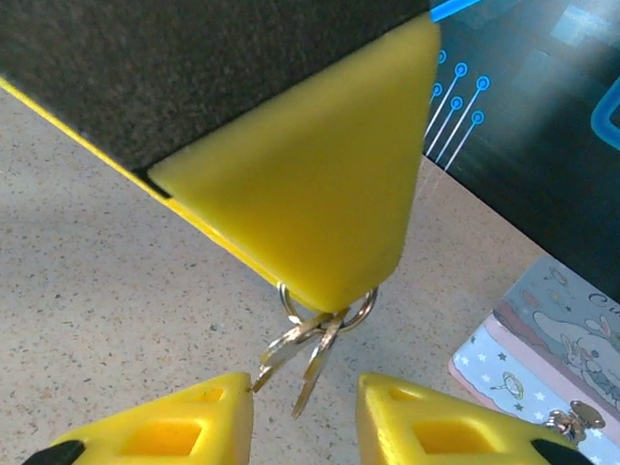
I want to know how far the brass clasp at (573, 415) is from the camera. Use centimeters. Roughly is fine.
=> 30 cm
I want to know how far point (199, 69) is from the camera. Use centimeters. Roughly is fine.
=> 4 cm
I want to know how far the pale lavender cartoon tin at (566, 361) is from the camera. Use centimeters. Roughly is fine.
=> 30 cm
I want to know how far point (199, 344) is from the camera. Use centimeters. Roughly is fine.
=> 32 cm
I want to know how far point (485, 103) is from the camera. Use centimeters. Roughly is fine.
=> 57 cm
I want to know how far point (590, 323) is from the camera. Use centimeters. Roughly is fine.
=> 34 cm
